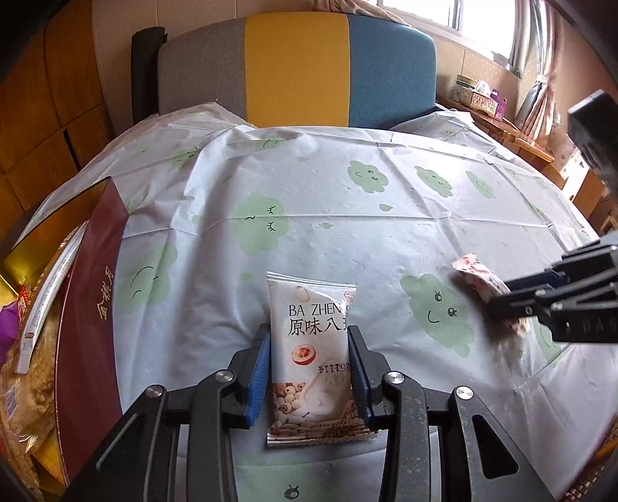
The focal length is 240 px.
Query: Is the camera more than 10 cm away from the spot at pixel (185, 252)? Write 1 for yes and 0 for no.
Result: 1
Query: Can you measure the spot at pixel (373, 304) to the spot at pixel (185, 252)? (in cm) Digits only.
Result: 14.4
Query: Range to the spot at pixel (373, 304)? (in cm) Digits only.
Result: 14.1
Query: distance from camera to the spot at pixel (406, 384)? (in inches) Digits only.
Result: 2.8
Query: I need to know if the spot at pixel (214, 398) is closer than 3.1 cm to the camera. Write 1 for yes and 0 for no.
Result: 0
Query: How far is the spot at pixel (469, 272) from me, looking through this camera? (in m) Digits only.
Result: 0.147
